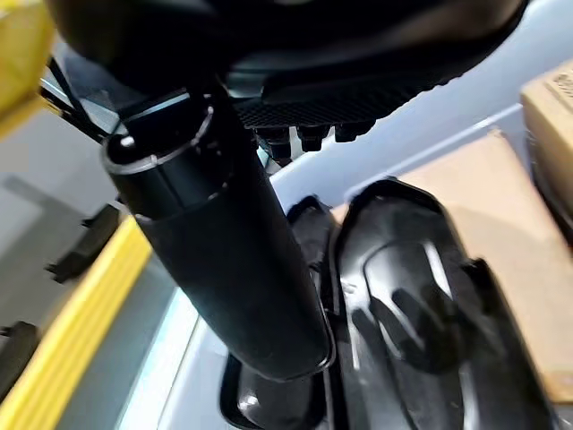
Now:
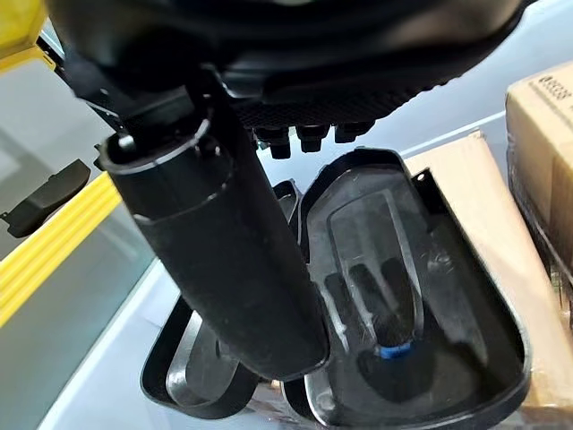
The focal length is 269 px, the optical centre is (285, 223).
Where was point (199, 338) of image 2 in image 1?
hidden
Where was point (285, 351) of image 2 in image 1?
on the gripper
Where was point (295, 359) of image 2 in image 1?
on the gripper
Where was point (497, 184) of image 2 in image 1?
[523, 184]
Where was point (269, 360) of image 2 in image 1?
on the gripper
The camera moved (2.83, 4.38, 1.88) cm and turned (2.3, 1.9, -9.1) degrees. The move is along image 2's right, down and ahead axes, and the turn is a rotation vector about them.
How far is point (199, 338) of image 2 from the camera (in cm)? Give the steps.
In image 1: hidden, so can't triangulate
Estimated depth ≈ 30.9 cm
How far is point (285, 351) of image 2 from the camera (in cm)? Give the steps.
In image 1: it moves with the camera, so can't triangulate
Estimated depth ≈ 8.1 cm
